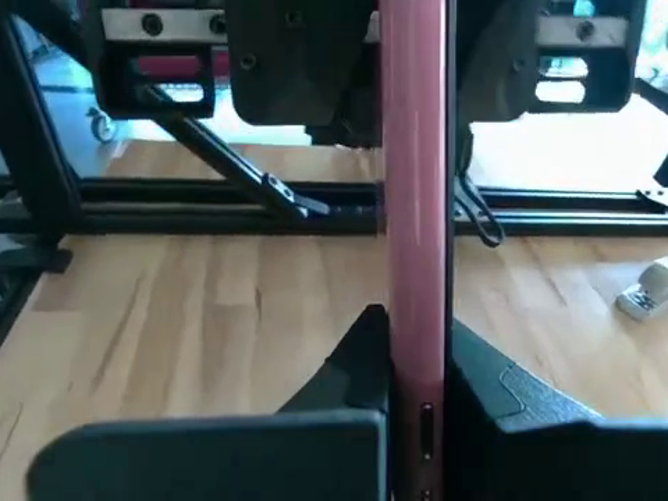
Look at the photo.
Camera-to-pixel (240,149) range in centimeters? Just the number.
61.3
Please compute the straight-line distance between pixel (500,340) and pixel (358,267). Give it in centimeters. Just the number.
15.4
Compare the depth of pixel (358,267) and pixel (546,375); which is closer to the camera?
pixel (546,375)
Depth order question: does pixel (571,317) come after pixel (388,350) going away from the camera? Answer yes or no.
yes
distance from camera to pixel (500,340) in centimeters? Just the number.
39.8
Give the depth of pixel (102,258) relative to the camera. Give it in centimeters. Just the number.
44.7
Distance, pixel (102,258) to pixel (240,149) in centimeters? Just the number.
23.9
